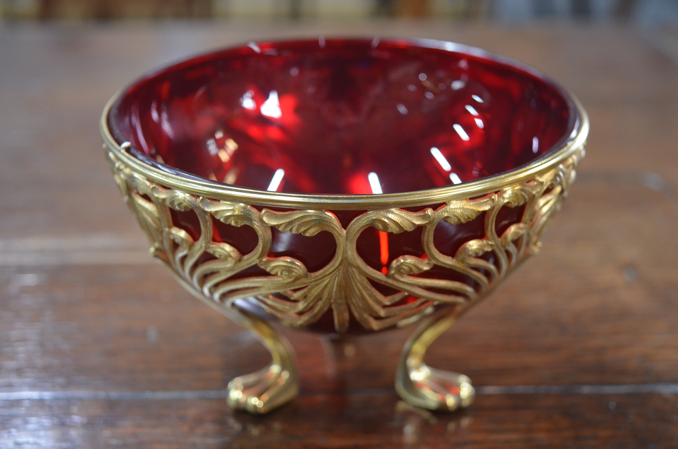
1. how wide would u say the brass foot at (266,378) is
Approximately 0.020 m.
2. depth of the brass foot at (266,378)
Approximately 0.301 m.
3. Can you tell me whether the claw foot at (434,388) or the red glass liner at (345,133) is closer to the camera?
The claw foot.
